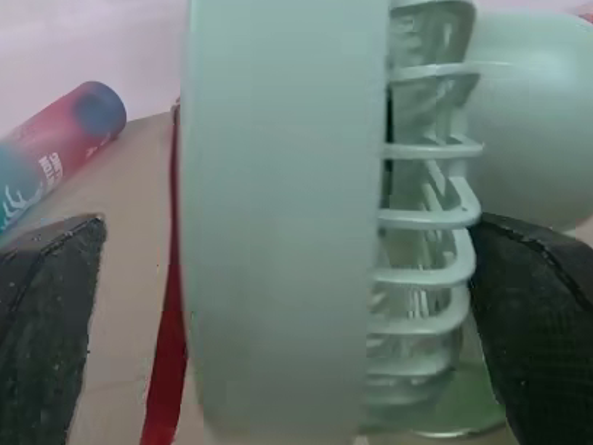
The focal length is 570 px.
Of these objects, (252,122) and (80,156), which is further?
(80,156)

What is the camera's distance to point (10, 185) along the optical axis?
433mm

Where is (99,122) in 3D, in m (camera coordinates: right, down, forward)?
(-0.193, -0.098, 0.540)

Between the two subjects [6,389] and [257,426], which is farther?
[257,426]

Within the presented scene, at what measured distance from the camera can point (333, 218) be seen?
0.066 metres

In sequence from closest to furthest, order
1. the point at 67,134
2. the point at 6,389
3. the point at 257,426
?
1. the point at 6,389
2. the point at 257,426
3. the point at 67,134

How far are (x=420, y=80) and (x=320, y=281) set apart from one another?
3.1 centimetres

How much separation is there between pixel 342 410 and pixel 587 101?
72 millimetres

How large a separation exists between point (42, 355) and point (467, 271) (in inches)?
2.21

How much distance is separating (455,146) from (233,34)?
0.117 ft

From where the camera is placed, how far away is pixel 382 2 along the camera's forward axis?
0.212 feet

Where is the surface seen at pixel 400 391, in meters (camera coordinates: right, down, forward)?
(0.015, 0.024, 0.084)

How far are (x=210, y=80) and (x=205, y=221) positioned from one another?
1.6 cm

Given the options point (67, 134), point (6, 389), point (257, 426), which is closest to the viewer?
point (6, 389)

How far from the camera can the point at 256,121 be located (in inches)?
2.53

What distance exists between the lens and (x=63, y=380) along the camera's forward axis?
7.7 centimetres

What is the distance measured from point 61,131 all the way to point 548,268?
500mm

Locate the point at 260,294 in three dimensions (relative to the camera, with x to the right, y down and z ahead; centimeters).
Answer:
(-0.4, 0.8, 6.9)

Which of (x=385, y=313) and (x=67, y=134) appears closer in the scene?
(x=385, y=313)

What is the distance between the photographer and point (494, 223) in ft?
0.288

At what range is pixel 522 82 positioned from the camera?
4.16 inches

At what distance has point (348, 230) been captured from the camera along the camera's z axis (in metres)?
0.066

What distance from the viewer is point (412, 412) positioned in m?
0.087
